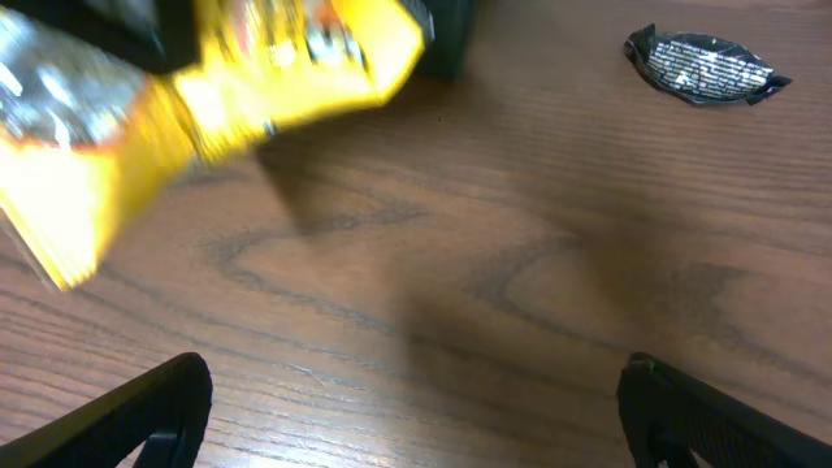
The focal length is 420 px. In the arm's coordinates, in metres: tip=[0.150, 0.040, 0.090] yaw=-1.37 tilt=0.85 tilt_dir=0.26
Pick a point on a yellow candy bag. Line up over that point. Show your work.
Yellow candy bag: at (108, 128)
Where the gripper would land: (426, 402)
Offset right in the image ≈ -0.083 m
Offset up in the image ≈ 0.067 m
Image right, in the arm's axes = (cos(yaw), sin(yaw)) = (cos(-1.37), sin(-1.37)) = (0.199, -0.980)
Image up, in the arm's axes = (-sin(yaw), cos(yaw)) = (0.980, 0.199)
Move = offset right × image right + offset up × image up = -0.083 × (0.199, -0.980) + 0.067 × (0.980, 0.199) = (0.049, 0.095) m
New position = tip + move = (0.150, 0.040) + (0.049, 0.095) = (0.199, 0.135) m
Distance to move = √(0.049² + 0.095²) = 0.107 m
Lined up before moving (within 0.02 m)? 0.107 ≥ 0.02, so no
